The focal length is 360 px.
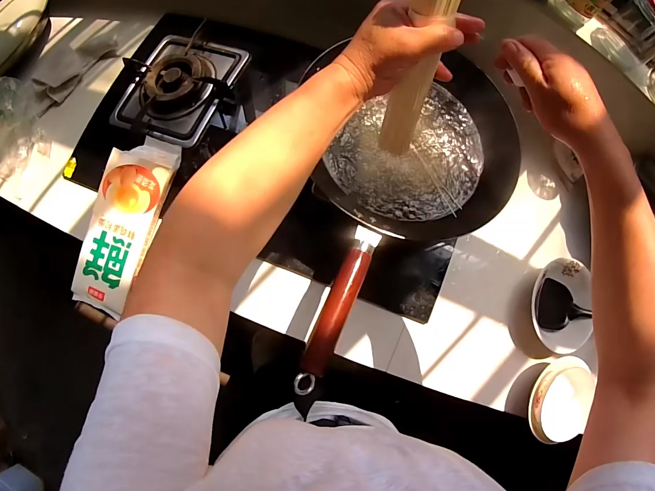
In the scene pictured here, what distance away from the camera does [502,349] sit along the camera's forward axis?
0.58 metres

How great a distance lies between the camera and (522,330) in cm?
59.3

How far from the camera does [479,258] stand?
60.7cm

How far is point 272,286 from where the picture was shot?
57.1cm

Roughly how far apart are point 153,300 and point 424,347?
46.3 cm

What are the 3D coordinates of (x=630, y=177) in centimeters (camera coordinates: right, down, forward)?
(23.1, -6.1, 20.4)

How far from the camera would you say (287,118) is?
0.853ft

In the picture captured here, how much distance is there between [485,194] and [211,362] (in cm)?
42.7

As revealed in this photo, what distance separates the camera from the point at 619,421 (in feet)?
0.59

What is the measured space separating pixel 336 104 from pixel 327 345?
0.825ft

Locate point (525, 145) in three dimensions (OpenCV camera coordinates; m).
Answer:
(0.403, -0.218, 0.650)

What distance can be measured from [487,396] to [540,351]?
146 mm

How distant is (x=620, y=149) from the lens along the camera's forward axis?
0.21 metres

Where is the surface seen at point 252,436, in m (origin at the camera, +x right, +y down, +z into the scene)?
(-0.062, 0.149, 0.253)

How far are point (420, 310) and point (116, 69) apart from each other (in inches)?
30.10

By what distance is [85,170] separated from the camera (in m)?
0.55

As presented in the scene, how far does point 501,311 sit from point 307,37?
598 mm

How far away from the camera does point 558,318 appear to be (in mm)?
562
